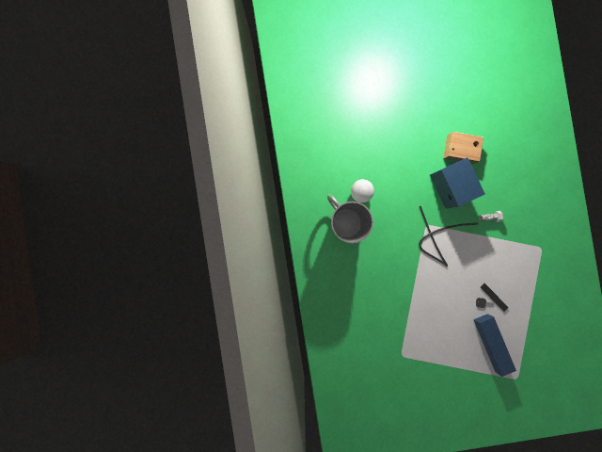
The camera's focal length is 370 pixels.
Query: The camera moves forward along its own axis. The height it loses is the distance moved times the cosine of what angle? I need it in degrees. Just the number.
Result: 1
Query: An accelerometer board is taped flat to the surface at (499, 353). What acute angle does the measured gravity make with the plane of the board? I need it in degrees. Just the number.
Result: 90
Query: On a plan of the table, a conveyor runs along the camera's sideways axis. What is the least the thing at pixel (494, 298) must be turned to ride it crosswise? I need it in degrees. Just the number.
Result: 43
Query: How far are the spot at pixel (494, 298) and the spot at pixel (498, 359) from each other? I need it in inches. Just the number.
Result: 5.7
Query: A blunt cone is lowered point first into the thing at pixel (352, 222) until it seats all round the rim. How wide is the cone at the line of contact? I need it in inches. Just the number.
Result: 3.4
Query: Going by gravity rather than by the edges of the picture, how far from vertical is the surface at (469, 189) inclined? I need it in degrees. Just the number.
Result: 90
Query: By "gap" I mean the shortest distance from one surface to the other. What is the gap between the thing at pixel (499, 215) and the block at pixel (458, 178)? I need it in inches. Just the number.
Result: 1.9
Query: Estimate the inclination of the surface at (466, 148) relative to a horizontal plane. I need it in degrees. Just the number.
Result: 0
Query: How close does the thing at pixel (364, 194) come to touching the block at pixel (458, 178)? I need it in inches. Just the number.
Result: 6.0
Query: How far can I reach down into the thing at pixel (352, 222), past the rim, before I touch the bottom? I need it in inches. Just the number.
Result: 4.1
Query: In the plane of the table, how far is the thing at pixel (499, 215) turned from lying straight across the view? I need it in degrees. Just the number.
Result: 4
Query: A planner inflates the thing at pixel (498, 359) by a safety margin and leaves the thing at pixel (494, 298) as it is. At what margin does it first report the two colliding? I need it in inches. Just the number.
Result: 1.3
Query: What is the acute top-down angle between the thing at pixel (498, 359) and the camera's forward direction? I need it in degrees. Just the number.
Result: 21
